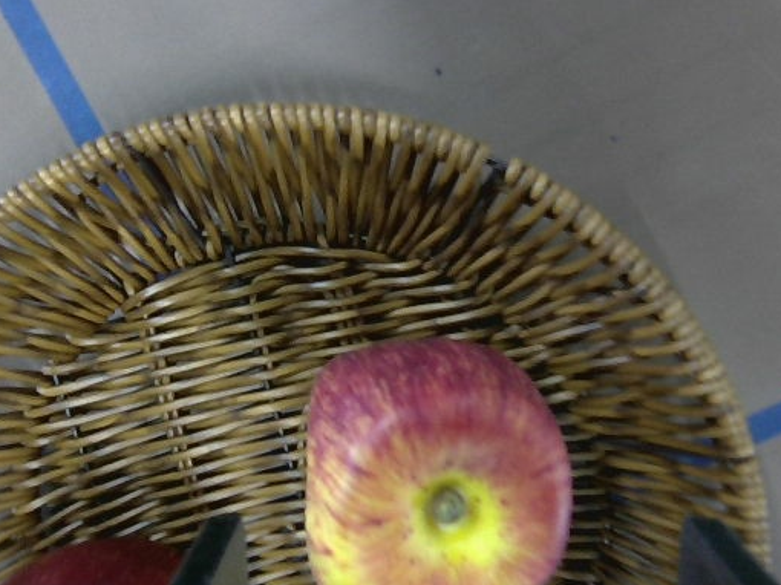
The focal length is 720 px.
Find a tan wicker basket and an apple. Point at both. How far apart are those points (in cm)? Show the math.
Tan wicker basket: at (114, 343), depth ≈ 21.7 cm
Apple: at (440, 466), depth ≈ 15.3 cm
Offset across the image ≈ 9.8 cm
Depth offset = 21.7 − 15.3 = 6.4 cm
Distance = √(offset across the image² + depth offset²) = √(9.8² + 6.4²) = 11.7 cm
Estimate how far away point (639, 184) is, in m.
0.21
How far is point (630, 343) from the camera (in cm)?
19.2
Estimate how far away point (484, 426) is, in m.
0.15
